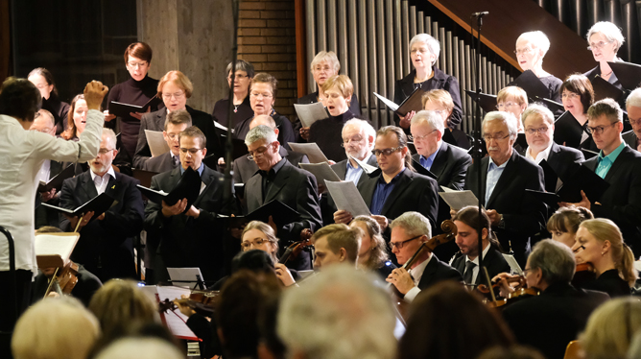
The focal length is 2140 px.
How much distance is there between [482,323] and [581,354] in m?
0.63

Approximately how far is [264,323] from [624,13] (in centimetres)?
1530

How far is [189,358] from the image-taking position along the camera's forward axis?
34.3 feet

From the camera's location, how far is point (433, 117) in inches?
507

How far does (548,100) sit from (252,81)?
2.04 meters

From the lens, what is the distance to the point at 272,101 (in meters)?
14.4

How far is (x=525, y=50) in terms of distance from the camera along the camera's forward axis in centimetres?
1515

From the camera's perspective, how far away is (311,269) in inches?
471

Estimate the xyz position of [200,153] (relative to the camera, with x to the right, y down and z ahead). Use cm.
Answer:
(-72, -16, 1276)

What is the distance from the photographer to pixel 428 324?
193 inches

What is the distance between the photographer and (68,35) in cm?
1993

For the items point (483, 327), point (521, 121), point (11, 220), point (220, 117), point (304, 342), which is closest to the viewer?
point (304, 342)

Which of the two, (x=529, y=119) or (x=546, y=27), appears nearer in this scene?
(x=529, y=119)

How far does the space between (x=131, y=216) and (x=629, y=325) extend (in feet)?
24.9

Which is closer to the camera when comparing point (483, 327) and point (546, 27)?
point (483, 327)

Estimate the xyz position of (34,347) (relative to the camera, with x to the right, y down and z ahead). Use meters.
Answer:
(-0.69, 0.41, 5.17)

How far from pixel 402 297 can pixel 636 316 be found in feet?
14.0

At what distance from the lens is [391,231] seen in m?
10.5

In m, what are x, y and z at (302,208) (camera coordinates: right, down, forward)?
(-0.10, 0.17, 12.13)

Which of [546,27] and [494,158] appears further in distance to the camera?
[546,27]

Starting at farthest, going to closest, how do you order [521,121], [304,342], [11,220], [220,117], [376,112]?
[376,112]
[220,117]
[521,121]
[11,220]
[304,342]

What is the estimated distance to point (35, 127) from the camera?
1437 centimetres

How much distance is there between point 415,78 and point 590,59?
7.98 ft
